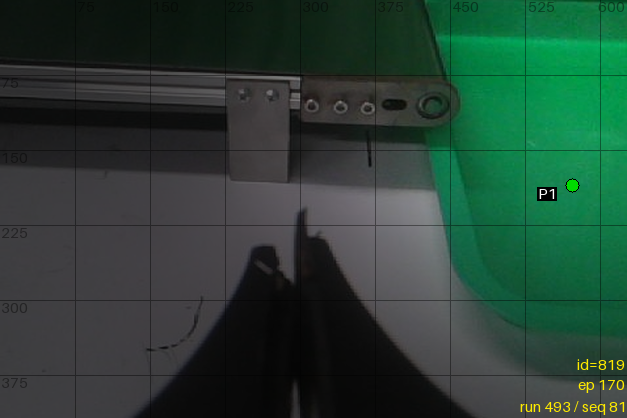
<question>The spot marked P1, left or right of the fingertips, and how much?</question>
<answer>Right by 16.1 cm</answer>
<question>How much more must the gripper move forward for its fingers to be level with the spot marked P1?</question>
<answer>23.3 cm</answer>
